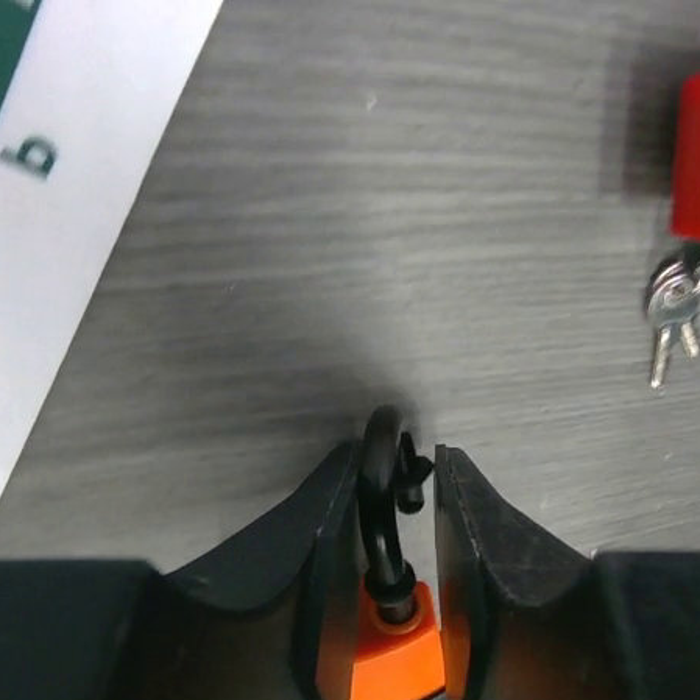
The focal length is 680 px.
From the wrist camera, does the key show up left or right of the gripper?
Right.
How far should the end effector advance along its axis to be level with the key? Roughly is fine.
4 centimetres.
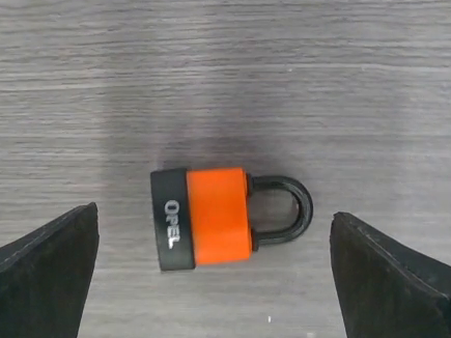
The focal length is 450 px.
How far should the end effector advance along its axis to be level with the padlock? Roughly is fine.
2 centimetres.
